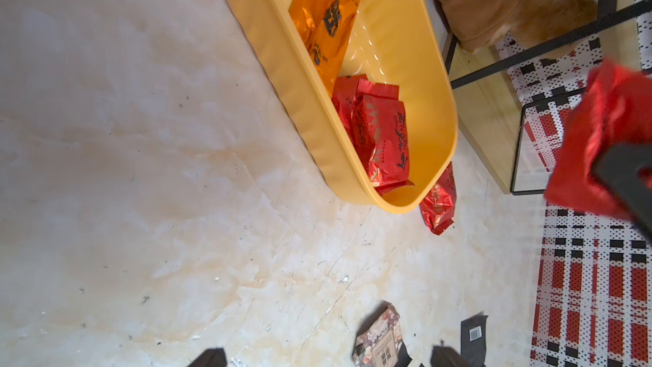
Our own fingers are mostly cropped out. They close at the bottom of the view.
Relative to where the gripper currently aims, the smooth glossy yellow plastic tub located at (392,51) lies 2.8in right and 4.4in up.
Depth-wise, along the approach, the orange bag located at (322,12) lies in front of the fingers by 8.6in.
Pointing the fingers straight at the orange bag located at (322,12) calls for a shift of 0.2in left and 5.4in up.
